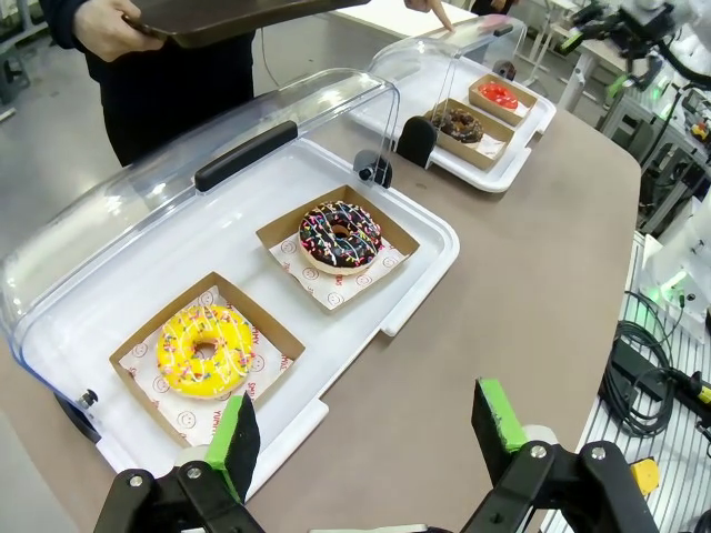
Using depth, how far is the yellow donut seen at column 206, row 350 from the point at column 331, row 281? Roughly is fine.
15 centimetres
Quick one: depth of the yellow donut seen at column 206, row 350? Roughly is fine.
36 centimetres
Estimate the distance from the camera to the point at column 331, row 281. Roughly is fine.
44 centimetres
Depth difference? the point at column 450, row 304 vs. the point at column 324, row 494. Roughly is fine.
14 centimetres
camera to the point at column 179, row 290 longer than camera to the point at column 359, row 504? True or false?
True
